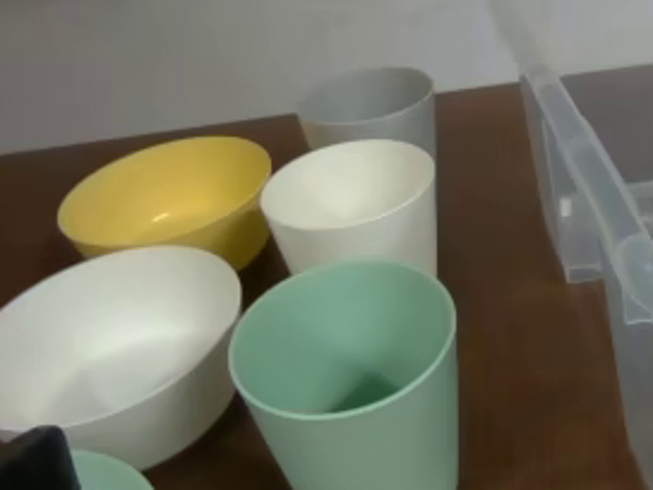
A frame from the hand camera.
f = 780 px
Between the point at [99, 68] and the point at [584, 311], the nearer to the camera turns out to be the point at [584, 311].
The point at [6, 25] sits 24.1 inches from the camera.
From the point at [142, 404] to the point at [32, 363] it is 3.8 inches.
The 3D distance between the point at [272, 385] and the point at [584, 311] comes to 6.2 inches.
The point at [277, 111] and the point at [6, 25] are 8.1 inches apart.
From the lens, the point at [32, 363] is about 15.0 inches away.
